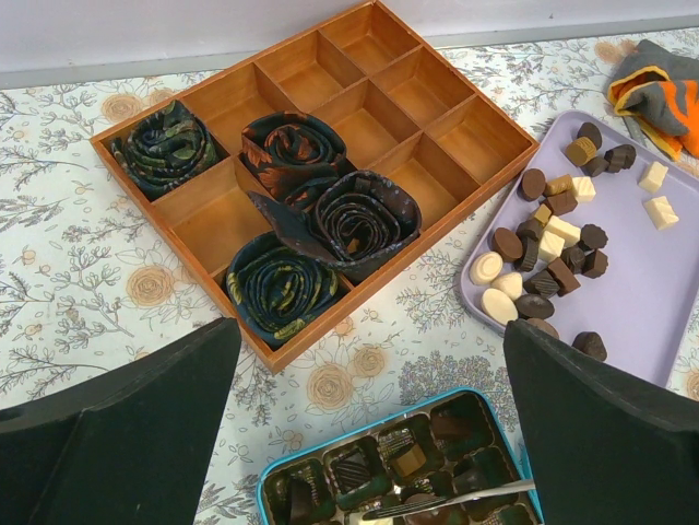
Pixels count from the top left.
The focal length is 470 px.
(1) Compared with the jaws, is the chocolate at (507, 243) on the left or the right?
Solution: That's right.
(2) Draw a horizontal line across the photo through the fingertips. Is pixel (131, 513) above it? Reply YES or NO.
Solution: NO.
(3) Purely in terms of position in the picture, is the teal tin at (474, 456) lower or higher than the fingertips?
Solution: The teal tin at (474, 456) is lower in the picture.
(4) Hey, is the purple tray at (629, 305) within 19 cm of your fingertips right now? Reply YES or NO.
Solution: NO
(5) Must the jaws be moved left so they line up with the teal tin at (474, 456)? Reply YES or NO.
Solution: NO
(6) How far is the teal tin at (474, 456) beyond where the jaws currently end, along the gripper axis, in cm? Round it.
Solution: Still 4 cm.
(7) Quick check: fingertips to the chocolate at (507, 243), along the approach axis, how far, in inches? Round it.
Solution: 9 in.
